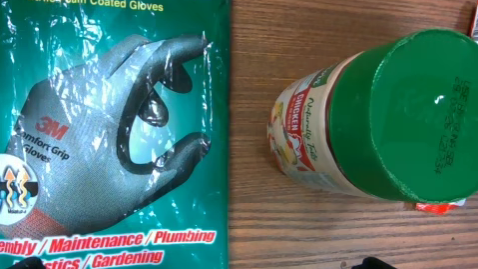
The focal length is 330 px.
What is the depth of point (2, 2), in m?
0.145
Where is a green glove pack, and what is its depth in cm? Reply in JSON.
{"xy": [91, 57], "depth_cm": 15.5}
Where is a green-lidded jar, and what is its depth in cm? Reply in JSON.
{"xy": [388, 123], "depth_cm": 11.6}
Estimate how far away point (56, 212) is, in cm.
15.0
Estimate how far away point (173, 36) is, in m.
0.164
